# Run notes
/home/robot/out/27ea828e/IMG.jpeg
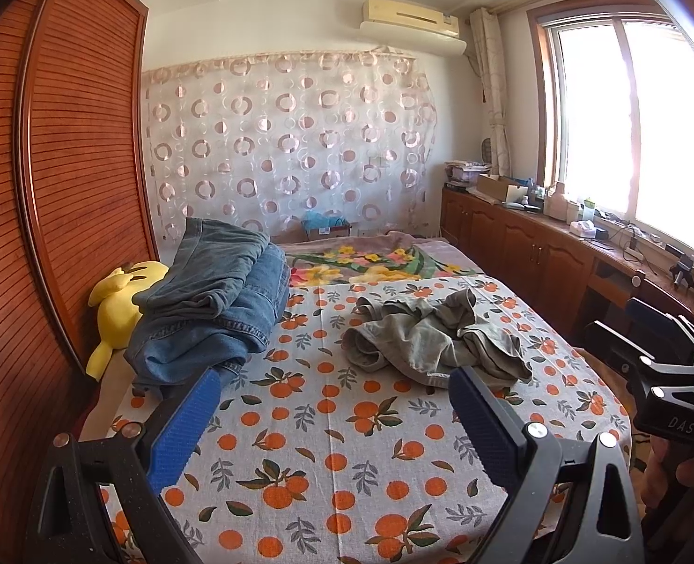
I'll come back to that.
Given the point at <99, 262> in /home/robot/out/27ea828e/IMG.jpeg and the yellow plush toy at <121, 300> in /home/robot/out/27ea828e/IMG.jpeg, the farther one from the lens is the point at <99, 262> in /home/robot/out/27ea828e/IMG.jpeg.
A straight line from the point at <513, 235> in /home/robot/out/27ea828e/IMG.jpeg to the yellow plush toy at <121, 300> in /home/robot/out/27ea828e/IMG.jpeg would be 192.5 cm long.
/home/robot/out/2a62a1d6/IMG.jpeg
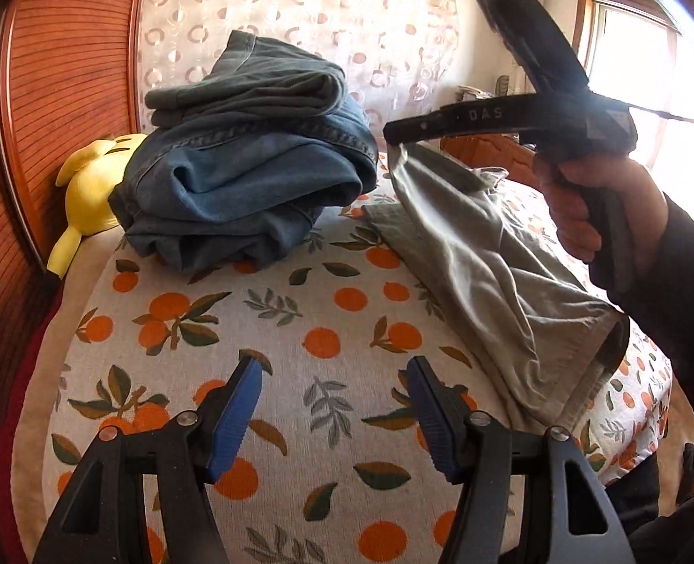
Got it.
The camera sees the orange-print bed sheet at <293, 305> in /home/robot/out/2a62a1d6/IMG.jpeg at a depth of 17.3 cm.
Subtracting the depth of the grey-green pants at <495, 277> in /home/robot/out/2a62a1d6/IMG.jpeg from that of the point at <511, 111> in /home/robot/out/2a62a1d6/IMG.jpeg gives -7.4 cm.
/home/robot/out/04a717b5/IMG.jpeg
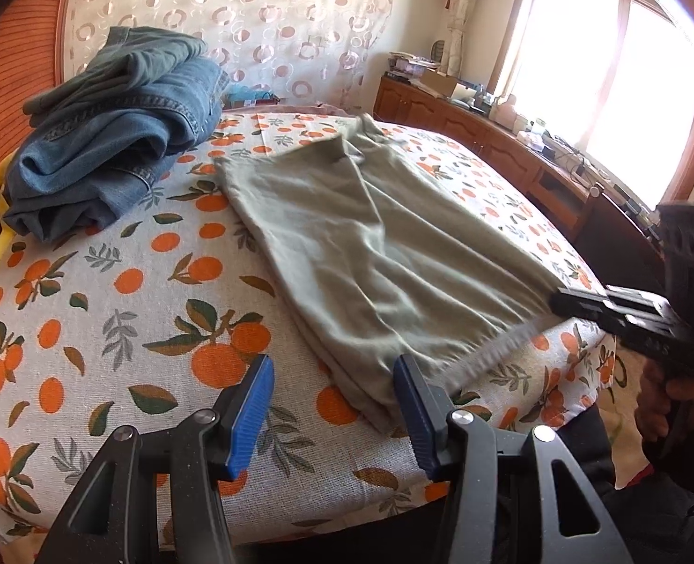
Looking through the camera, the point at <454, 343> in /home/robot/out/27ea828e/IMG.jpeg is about 36.8 cm away.
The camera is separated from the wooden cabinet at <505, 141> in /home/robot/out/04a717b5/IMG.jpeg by 122.2 cm.
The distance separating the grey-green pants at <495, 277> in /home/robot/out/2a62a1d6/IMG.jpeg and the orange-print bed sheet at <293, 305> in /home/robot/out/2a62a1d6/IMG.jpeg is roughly 13.8 cm.
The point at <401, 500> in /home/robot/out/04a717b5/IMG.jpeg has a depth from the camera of 13.6 cm.
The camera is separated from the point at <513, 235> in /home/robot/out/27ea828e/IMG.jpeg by 156.7 cm.
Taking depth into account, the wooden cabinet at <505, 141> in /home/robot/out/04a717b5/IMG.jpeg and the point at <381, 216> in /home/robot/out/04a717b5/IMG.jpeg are 146.7 cm apart.
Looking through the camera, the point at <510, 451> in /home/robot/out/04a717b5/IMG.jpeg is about 6.2 cm away.
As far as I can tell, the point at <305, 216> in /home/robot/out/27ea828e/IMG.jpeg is 213.2 cm from the camera.
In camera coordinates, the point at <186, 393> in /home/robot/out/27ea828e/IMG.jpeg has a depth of 8.3 cm.
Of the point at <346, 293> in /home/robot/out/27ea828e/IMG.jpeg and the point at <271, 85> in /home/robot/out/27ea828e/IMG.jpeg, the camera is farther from the point at <271, 85> in /home/robot/out/27ea828e/IMG.jpeg.
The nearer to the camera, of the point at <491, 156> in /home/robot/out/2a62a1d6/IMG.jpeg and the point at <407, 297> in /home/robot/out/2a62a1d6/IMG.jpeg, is the point at <407, 297> in /home/robot/out/2a62a1d6/IMG.jpeg.
